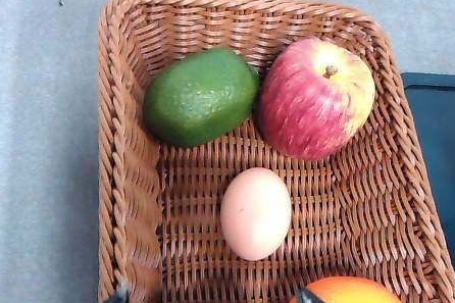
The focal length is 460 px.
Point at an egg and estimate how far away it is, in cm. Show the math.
Position in the image: (257, 210)
Opposite edges: (256, 167), (256, 259)
Apparent span = 259 - 167 = 92 px
Actual span ~ 5.9 cm
Depth = focal length * actual span / apparent span = 460 * 5.9 / 92 = 29.5 cm
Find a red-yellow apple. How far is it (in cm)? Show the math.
Position in the image: (318, 93)
Opposite edges: (288, 154), (341, 48)
Apparent span = sqrt((341 - 288)**2 + (154 - 48)**2) = 119 px
Actual span ~ 7.5 cm
Depth = focal length * actual span / apparent span = 460 * 7.5 / 119 = 29.0 cm
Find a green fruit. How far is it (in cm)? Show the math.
Position in the image: (200, 96)
Opposite edges: (145, 123), (256, 71)
Apparent span = sqrt((256 - 145)**2 + (123 - 71)**2) = 123 px
Actual span ~ 7.9 cm
Depth = focal length * actual span / apparent span = 460 * 7.9 / 123 = 29.5 cm
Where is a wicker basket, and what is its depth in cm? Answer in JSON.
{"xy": [365, 220], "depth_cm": 31.2}
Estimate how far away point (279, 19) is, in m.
0.322
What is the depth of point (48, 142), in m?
0.315
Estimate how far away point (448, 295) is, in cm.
26.1
